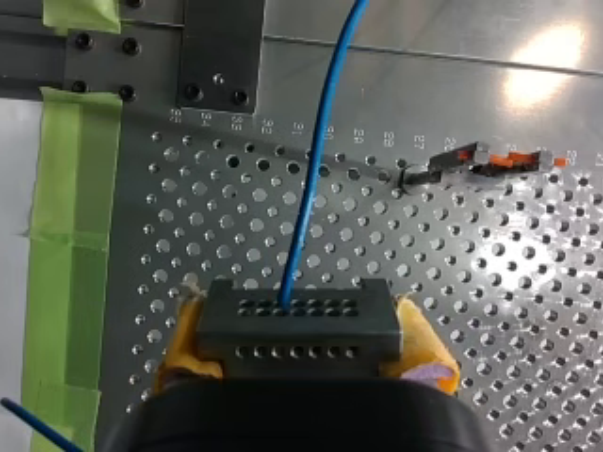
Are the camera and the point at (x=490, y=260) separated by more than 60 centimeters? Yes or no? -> no
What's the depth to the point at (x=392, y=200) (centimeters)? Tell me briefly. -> About 37.5 centimeters from the camera.
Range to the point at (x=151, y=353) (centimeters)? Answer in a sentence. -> I'd say 37.2 centimeters.
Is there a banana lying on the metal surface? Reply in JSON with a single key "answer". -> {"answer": "no"}
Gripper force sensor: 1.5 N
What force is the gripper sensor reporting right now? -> The gripper force sensor is reporting 1.5 N.
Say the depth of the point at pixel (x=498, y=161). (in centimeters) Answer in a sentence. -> The depth is 21.8 centimeters.
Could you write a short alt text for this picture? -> A gripper holds a blue cable above a perforated metal board with numbered holes and green tape along one side.
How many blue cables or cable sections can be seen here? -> Two sections
